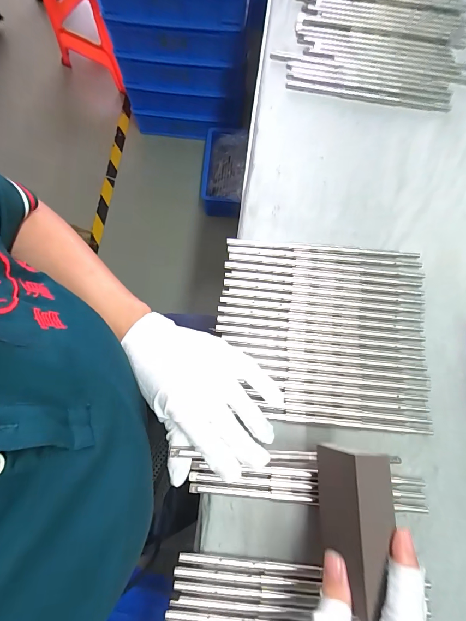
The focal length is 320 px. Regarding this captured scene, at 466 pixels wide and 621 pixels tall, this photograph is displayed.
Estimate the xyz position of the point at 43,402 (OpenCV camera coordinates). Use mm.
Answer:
(-106, 52, 181)

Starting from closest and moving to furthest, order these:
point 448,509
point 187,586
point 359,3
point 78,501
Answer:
point 78,501 < point 187,586 < point 448,509 < point 359,3

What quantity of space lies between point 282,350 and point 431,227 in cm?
22.9

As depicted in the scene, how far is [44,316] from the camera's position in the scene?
20.2 cm

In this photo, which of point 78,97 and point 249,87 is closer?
point 249,87

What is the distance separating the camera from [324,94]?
417 millimetres

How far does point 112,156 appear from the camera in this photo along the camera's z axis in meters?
1.257

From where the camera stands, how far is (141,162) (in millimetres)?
1246

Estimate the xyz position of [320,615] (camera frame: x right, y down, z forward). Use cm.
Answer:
(5.5, 19.3, 20.4)

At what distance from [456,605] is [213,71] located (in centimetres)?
125.9

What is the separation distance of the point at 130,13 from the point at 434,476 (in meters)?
1.224

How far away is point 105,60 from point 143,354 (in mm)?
1420

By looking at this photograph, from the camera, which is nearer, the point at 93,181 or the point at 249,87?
the point at 249,87

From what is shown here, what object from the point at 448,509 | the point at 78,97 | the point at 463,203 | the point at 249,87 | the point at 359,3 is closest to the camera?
the point at 448,509

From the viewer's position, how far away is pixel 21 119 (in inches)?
64.49

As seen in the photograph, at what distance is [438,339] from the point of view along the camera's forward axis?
336 mm

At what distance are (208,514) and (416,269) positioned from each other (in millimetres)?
326

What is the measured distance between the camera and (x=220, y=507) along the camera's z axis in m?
0.288

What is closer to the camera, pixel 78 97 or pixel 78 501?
pixel 78 501

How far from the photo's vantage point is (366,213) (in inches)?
14.63

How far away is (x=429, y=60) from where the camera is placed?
42.5 centimetres

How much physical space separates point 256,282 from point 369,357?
0.451 feet

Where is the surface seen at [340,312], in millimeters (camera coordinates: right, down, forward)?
(111, 2, 335)
